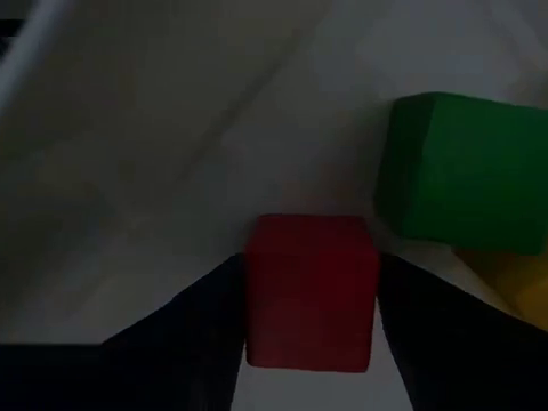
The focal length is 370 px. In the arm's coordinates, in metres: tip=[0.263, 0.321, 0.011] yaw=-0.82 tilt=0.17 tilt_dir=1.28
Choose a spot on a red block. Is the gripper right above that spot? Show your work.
Red block: pixel (311, 258)
Where the gripper would land: (318, 273)
Gap right in the picture ≈ -0.003 m
Gap up in the picture ≈ 0.013 m
Picture right, in the arm's axes = (cos(yaw), sin(yaw)) = (cos(-0.82), sin(-0.82)) = (0.682, -0.731)
Picture up, in the arm's axes = (-sin(yaw), cos(yaw)) = (0.731, 0.682)
Move = gap right × picture right + gap up × picture up = -0.003 × (0.682, -0.731) + 0.013 × (0.731, 0.682) = (0.007, 0.011) m
Goal = tip + move = (0.263, 0.321) + (0.007, 0.011) = (0.270, 0.332) m
Distance to move = √(0.007² + 0.011²) = 0.013 m
Lined up (within 0.02 m)? 0.013 < 0.02, so yes
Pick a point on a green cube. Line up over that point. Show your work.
Green cube: pixel (481, 154)
Where the gripper would land: (318, 273)
Gap right in the picture ≈ 0.030 m
Gap up in the picture ≈ 0.036 m
Picture right, in the arm's axes = (cos(yaw), sin(yaw)) = (cos(-0.82), sin(-0.82)) = (0.682, -0.731)
Picture up, in the arm's axes = (-sin(yaw), cos(yaw)) = (0.731, 0.682)
Move = gap right × picture right + gap up × picture up = 0.030 × (0.682, -0.731) + 0.036 × (0.731, 0.682) = (0.047, 0.003) m
Goal = tip + move = (0.263, 0.321) + (0.047, 0.003) = (0.310, 0.324) m
Distance to move = √(0.047² + 0.003²) = 0.047 m
Already lined up (within 0.02 m)? 0.047 ≥ 0.02, so no
